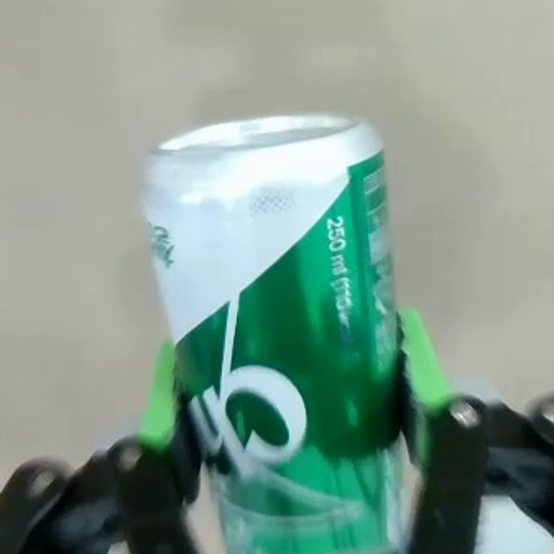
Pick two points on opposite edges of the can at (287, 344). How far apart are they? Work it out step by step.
Real span: about 4.7 cm
Edges: (177, 356), (396, 334)
Span in pixels = sqrt((396 - 177)^2 + (356 - 334)^2) = 220 px
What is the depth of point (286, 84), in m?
0.236
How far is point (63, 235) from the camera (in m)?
0.248
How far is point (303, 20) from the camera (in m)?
0.230
